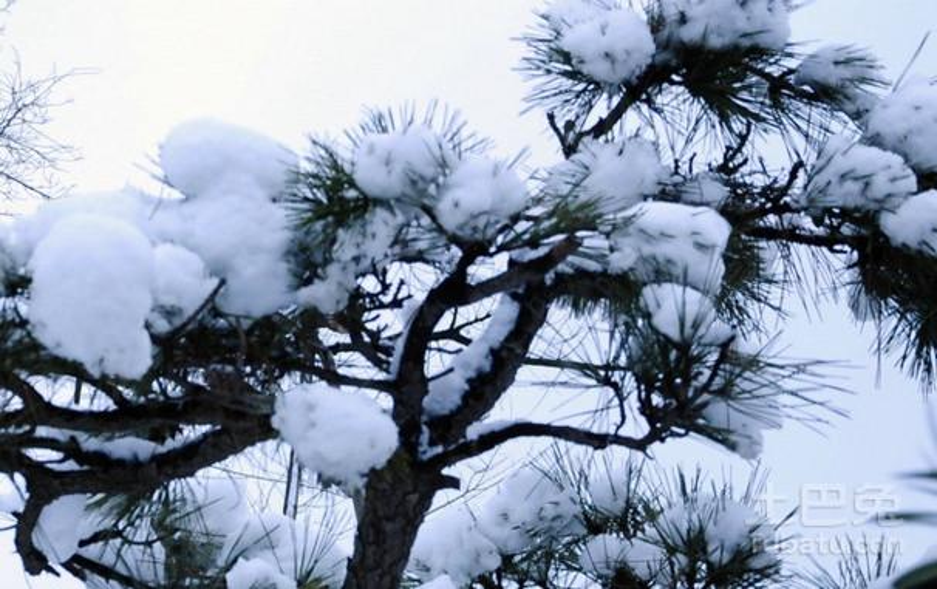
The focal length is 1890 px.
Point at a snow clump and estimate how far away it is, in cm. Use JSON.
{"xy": [336, 432], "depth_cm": 258.3}
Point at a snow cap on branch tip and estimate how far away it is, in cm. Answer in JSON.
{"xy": [223, 160], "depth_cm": 288.9}
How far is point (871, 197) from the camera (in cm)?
331.0
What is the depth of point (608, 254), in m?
2.98
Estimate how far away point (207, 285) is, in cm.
273.0
